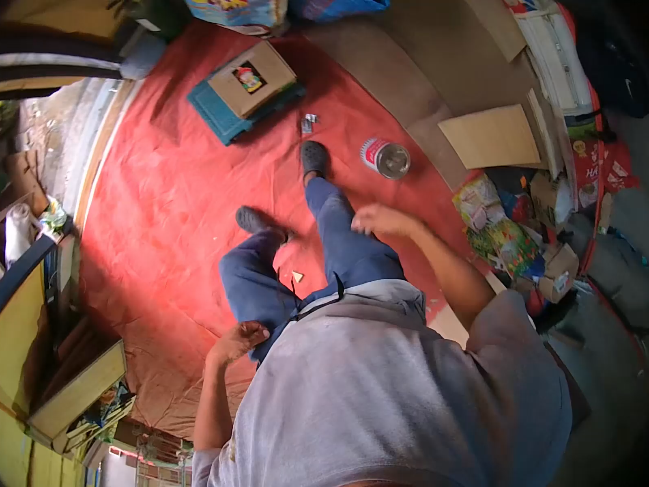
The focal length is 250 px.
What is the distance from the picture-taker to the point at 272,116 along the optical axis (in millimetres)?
929

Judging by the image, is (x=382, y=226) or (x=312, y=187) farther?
(x=312, y=187)

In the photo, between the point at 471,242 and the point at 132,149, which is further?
the point at 471,242

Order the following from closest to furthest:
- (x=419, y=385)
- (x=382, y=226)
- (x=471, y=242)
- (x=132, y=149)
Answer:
(x=419, y=385) → (x=382, y=226) → (x=132, y=149) → (x=471, y=242)

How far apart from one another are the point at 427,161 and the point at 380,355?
1259mm

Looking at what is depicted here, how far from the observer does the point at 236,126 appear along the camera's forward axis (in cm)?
87.5

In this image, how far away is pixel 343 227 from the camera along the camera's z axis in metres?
0.64

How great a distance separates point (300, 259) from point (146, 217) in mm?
883

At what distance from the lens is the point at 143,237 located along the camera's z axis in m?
1.08

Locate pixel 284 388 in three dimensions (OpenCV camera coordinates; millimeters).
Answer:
(-45, 174, 262)

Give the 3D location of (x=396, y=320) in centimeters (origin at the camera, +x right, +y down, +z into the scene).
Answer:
(11.8, 12.4, 38.4)

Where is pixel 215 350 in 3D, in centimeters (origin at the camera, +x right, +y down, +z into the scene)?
(-22.0, 22.0, 44.2)

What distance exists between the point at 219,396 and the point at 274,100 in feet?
3.26

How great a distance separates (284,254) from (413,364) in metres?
1.17

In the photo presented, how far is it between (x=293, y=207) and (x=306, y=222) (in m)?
0.11

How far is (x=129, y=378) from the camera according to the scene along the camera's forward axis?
1552mm

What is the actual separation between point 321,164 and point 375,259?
714 millimetres

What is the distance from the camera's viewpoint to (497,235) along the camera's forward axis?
1147 millimetres

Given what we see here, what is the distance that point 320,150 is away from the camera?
108.8 cm

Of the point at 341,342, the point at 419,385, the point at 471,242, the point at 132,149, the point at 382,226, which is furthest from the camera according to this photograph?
the point at 471,242

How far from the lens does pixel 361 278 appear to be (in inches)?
20.26

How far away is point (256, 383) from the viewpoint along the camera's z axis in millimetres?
293

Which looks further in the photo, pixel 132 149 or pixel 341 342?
pixel 132 149
